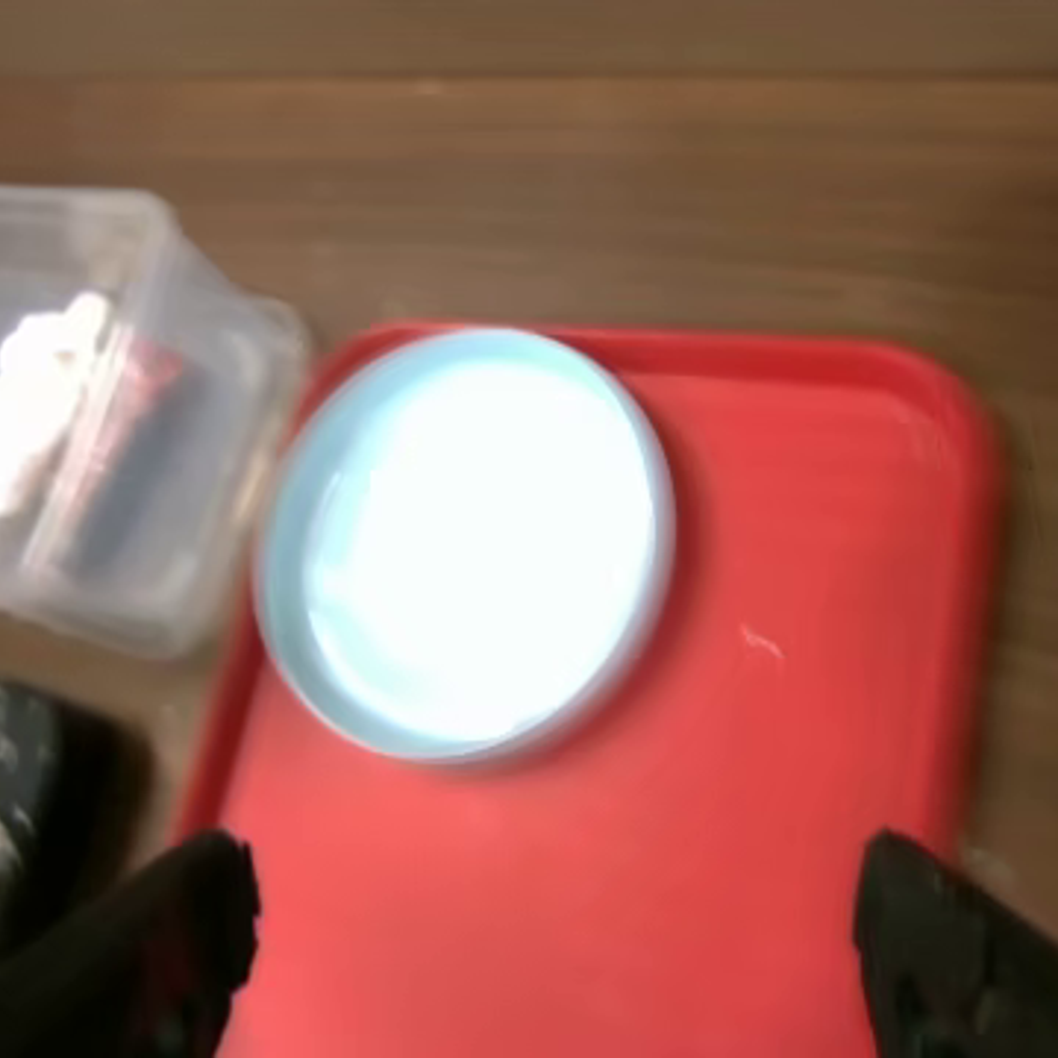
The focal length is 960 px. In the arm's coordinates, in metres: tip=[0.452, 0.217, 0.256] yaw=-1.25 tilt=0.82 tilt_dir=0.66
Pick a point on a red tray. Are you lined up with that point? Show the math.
Red tray: pixel (568, 900)
Where the gripper would land if lowered straight down: (807, 862)
Gap right in the image ≈ -0.089 m
Gap up in the image ≈ -0.014 m
Image right, in the arm's axes = (cos(yaw), sin(yaw)) = (cos(-1.25), sin(-1.25)) = (0.315, -0.949)
Image up, in the arm's axes = (-sin(yaw), cos(yaw)) = (0.949, 0.315)
Move = gap right × image right + gap up × image up = -0.089 × (0.315, -0.949) + (-0.014) × (0.949, 0.315) = (-0.041, 0.080) m
Target = tip + move = (0.452, 0.217) + (-0.041, 0.080) = (0.411, 0.297) m
Distance to move = √((-0.041)² + 0.080²) = 0.090 m
Lined up (within 0.02 m)? 0.090 ≥ 0.02, so no
